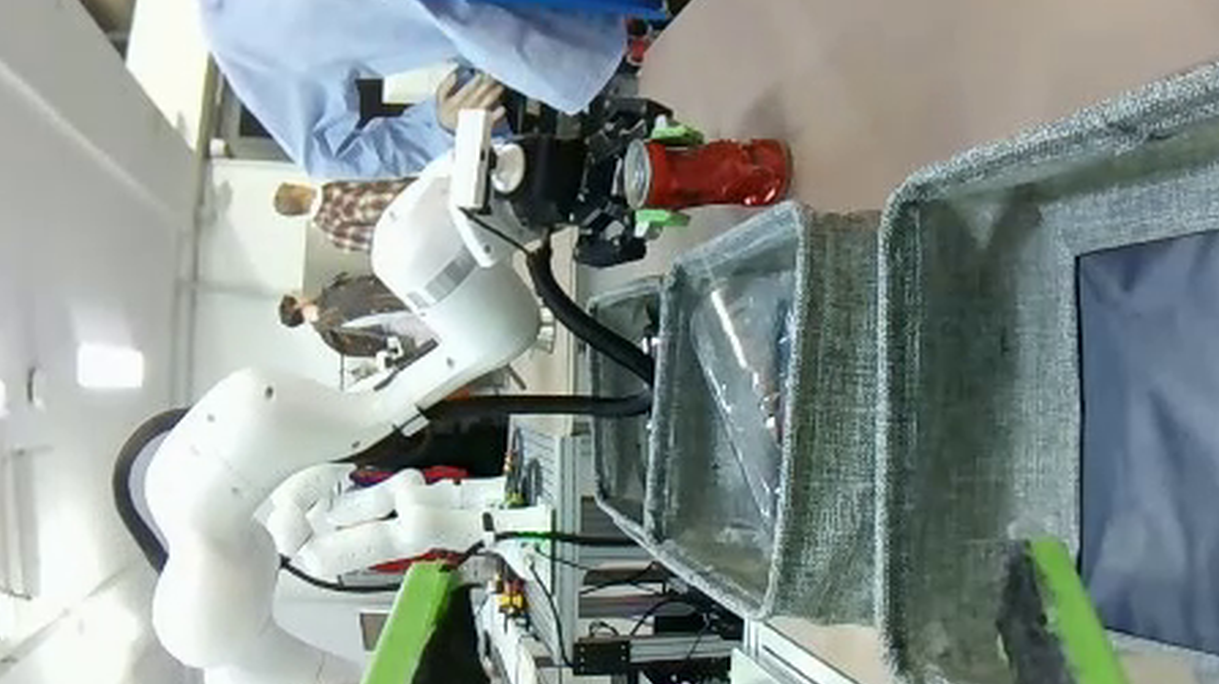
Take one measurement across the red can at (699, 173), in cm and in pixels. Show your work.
Real span ≈ 12.7 cm
Edge pixels: (625, 176), (788, 171)
Span in the image = √((788 - 625)² + (176 - 171)²) = 163 px
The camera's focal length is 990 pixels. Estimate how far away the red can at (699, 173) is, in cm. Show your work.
Depth = focal length × real span / span in the image = 990 × 12.7 / 163 = 77.1 cm
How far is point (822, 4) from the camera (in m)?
0.71
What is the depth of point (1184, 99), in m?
0.26
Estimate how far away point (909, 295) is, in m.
0.42
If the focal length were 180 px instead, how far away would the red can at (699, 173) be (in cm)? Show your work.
Depth = focal length × real span / span in the image = 180 × 12.7 / 163 = 14.0 cm
